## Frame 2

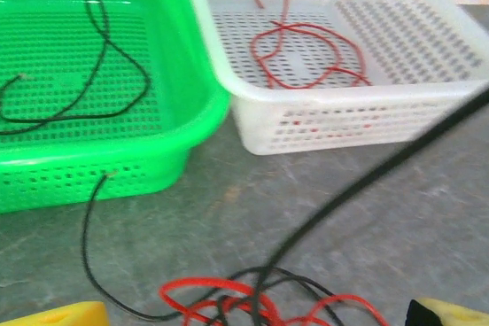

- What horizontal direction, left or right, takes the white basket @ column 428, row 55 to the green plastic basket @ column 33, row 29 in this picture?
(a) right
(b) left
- (b) left
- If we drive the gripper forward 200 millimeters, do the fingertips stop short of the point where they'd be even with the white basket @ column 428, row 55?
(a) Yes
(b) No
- (a) Yes
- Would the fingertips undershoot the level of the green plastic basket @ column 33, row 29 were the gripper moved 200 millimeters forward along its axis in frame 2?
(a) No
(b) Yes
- (b) Yes
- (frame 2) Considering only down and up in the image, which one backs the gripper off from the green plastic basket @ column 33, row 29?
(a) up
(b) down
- (b) down
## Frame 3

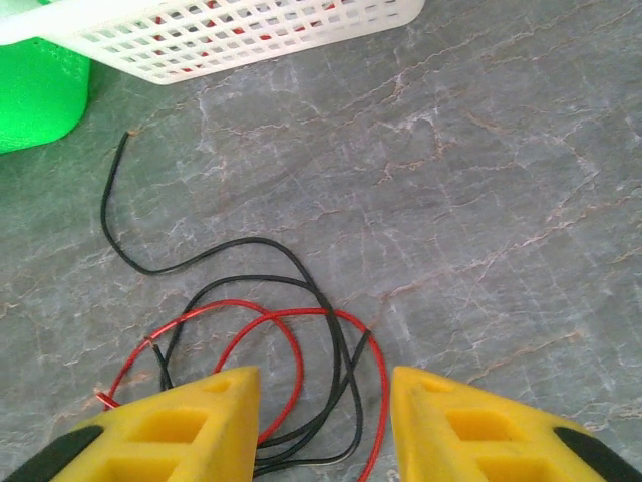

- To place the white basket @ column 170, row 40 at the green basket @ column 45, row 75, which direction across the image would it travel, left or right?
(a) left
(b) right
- (a) left
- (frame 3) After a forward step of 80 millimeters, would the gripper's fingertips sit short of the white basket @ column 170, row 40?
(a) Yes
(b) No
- (a) Yes
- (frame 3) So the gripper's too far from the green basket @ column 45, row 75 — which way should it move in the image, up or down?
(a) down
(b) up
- (b) up
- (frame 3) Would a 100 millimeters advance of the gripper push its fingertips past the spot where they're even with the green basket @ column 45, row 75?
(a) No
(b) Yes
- (a) No
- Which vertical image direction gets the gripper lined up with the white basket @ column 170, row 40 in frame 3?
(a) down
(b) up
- (b) up
